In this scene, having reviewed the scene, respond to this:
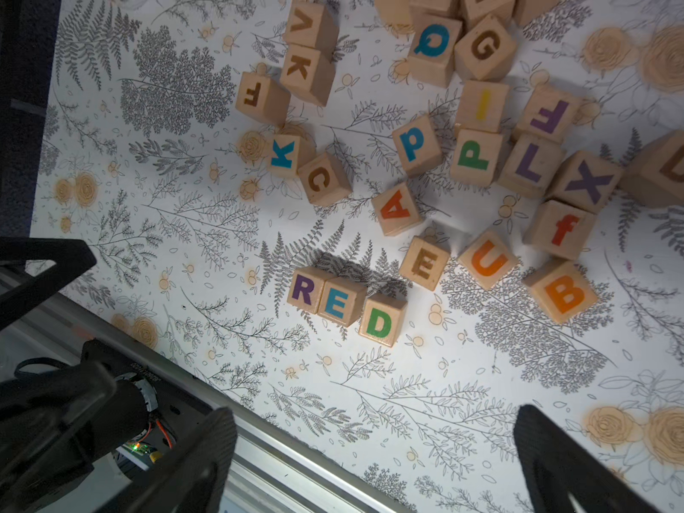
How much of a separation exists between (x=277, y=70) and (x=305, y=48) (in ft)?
0.184

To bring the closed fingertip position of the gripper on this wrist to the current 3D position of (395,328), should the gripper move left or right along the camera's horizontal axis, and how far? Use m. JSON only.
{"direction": "right", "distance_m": 0.032}

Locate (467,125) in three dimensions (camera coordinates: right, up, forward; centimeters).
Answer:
(8.8, 8.5, 19.1)

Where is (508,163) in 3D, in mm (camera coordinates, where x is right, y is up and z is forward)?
(112, 58, 182)

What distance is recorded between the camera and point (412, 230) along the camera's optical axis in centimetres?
23.8

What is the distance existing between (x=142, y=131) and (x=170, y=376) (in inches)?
10.19

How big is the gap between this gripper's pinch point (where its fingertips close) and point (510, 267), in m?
0.146

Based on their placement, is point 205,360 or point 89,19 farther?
point 89,19

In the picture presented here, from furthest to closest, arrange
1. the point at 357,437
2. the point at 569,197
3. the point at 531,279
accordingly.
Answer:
the point at 357,437
the point at 531,279
the point at 569,197

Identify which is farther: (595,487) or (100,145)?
(100,145)

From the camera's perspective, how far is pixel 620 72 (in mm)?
178

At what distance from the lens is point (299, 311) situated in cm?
28.3

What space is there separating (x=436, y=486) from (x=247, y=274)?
0.828 feet

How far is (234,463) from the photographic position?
12.75 inches

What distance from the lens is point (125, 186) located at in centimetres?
36.0

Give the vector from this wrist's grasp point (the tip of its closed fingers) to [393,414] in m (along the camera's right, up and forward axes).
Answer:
(0.037, -0.080, 0.158)

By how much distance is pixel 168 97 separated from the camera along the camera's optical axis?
0.330 m

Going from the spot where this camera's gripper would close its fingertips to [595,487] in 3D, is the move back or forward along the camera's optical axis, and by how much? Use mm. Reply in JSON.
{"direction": "back", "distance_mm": 36}

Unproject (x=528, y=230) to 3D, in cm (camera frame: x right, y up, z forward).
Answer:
(13.9, 1.8, 20.0)

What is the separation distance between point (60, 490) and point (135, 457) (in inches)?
4.58

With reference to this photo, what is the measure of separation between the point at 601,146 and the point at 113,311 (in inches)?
20.26

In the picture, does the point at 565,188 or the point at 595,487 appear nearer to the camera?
the point at 595,487

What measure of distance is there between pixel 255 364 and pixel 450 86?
300 mm

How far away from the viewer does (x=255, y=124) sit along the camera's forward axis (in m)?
0.291

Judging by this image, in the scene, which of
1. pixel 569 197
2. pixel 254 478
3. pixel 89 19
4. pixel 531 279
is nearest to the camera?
pixel 569 197

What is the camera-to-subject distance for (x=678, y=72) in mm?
166

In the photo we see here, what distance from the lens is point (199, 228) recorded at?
323mm
